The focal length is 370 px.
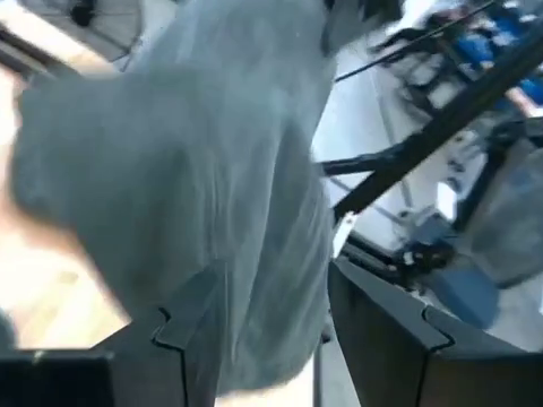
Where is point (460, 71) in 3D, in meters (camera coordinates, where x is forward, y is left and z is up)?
(5.002, -2.472, 1.729)

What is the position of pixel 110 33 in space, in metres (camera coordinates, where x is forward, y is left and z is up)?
(1.799, 0.819, 0.865)

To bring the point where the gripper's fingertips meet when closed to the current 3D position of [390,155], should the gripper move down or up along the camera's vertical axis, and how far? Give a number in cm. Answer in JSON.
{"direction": "up", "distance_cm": 10.2}

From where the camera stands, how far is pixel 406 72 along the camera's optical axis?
5.580 metres

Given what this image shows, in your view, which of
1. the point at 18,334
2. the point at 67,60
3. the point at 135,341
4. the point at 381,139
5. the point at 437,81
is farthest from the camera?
the point at 437,81

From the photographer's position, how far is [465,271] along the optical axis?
1.789 metres

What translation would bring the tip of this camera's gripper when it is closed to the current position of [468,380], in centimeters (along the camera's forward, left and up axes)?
(-5.8, -2.6, -0.4)

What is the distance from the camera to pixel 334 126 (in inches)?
135.10

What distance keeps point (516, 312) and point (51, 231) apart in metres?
2.017

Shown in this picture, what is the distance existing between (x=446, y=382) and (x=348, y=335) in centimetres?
3.6

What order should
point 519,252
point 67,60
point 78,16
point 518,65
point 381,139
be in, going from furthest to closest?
point 381,139
point 519,252
point 78,16
point 67,60
point 518,65

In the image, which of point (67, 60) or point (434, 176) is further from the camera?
point (434, 176)

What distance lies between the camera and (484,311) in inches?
65.37

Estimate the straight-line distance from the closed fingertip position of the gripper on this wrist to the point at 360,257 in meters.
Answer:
0.739

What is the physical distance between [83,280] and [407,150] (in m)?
0.531

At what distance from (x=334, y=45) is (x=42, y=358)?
9.19 inches

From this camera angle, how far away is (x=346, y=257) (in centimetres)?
81.2

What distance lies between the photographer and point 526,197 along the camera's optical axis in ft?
6.868

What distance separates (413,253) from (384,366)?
83.3 centimetres

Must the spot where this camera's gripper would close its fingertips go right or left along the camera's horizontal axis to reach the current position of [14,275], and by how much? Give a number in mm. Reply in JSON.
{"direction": "left", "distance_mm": 298}

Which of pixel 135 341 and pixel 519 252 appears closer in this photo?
pixel 135 341

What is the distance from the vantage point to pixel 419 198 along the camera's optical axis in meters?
3.628

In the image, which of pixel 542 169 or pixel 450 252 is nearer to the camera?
pixel 450 252

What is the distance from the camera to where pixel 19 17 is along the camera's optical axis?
2.144 feet

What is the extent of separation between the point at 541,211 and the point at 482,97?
183.7 centimetres

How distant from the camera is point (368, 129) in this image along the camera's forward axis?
3.909m

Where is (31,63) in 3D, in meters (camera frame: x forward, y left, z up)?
(0.590, 0.409, 0.238)
